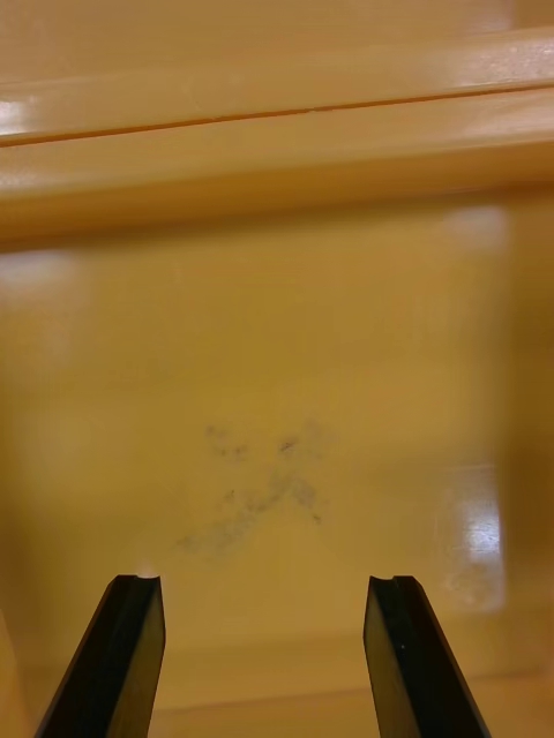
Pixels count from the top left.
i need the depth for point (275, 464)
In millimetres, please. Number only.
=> 224
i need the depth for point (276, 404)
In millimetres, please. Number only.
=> 217
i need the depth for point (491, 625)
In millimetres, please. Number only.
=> 251
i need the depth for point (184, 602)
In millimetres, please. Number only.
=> 241
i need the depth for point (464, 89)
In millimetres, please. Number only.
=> 131
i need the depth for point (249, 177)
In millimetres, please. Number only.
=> 139
